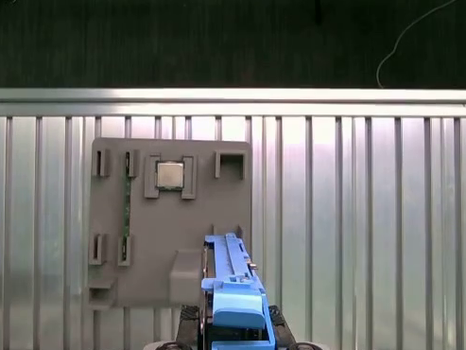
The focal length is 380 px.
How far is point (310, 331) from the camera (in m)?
0.488
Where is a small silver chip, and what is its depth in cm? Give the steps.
Pixel: (169, 172)
Edge pixels: (156, 175), (183, 175)
Size in the image = 183 - 156 = 27 px
Real size ≈ 3.4 cm
Distance from the camera = focal length × real size / size in the image = 380 × 3.4 / 27 = 47.9 cm
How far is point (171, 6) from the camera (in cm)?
131.2
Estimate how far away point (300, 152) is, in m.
0.493
